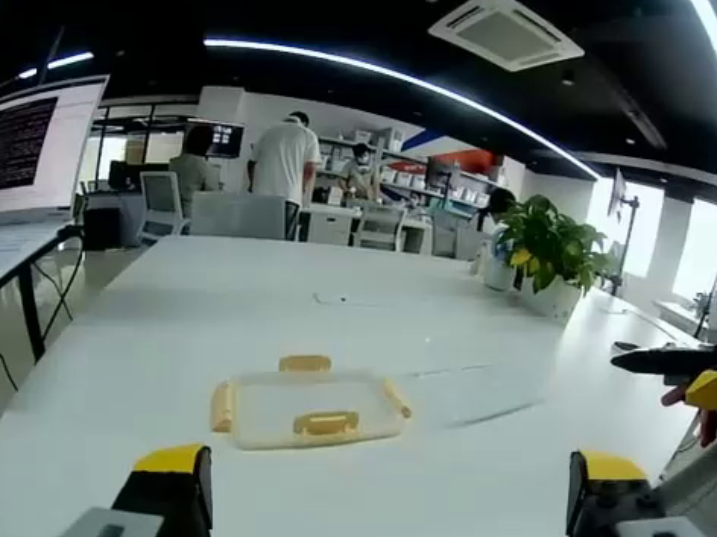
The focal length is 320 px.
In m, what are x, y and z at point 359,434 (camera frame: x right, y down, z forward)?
(-0.002, 0.157, 0.277)

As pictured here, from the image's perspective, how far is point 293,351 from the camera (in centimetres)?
42.4

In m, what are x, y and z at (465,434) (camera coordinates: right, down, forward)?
(0.112, 0.176, 0.296)

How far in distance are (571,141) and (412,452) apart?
6459 millimetres

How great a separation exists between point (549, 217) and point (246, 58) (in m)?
5.397

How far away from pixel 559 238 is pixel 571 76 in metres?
3.555

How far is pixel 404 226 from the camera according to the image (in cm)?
369.5

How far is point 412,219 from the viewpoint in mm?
3673

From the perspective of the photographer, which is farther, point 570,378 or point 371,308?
point 371,308

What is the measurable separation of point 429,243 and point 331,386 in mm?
3315

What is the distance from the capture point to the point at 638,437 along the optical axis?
10.82 inches

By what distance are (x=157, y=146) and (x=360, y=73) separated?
12.967ft

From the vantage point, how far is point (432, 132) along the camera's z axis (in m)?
6.717

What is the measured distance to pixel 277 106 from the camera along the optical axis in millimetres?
5529

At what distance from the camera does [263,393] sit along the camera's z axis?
1.058 feet

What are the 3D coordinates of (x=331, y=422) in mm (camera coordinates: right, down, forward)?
(-26, 133, 258)

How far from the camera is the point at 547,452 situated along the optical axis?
0.266 m

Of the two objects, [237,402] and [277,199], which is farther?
[277,199]

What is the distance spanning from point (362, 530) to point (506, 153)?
7965 millimetres

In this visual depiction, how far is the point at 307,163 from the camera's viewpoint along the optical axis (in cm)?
262.5

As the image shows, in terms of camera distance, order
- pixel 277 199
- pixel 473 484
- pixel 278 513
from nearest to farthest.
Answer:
pixel 278 513 < pixel 473 484 < pixel 277 199

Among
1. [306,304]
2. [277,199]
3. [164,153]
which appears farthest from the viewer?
[164,153]

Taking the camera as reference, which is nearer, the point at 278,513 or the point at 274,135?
the point at 278,513
